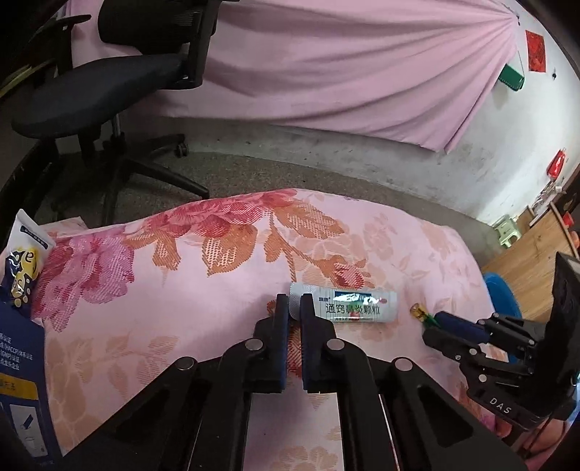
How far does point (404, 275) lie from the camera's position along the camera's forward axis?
0.17 meters

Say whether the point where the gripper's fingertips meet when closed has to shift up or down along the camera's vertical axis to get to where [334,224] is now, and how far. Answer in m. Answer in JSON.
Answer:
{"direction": "up", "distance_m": 0.050}

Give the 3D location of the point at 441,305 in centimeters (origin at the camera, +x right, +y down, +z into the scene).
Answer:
(14.0, 5.7, 16.6)

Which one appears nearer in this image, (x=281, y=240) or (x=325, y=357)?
(x=325, y=357)

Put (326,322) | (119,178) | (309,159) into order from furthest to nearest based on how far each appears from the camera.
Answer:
(309,159) → (119,178) → (326,322)

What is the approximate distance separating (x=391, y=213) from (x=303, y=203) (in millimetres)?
98

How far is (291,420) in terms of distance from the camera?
7.7cm

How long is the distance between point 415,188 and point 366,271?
1.39m

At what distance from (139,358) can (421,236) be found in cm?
25.1

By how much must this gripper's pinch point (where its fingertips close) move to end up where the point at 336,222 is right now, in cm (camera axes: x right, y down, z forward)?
(3.6, -5.1, 3.7)

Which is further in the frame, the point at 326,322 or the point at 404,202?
the point at 404,202

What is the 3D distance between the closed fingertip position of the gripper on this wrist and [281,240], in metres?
0.04

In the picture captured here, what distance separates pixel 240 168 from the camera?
35.42 inches

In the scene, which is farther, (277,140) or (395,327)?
(277,140)

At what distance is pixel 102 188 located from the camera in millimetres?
489

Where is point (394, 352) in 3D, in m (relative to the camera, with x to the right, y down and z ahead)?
(0.070, 0.072, 0.124)

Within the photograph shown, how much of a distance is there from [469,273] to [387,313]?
17.1 cm

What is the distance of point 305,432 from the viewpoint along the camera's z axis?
74mm

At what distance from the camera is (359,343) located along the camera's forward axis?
119mm

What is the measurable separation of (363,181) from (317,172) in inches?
11.63

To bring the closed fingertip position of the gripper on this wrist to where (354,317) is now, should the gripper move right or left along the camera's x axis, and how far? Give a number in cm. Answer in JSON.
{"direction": "right", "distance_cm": 4.0}

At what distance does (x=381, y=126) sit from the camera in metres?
0.81

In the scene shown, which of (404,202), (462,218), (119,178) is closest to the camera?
(119,178)

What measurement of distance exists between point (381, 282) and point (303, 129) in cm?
89.3

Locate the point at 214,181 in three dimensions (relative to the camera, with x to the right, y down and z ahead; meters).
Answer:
(-0.297, -0.247, 0.815)

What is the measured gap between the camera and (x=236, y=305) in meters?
0.11

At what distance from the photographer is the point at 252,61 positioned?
541 millimetres
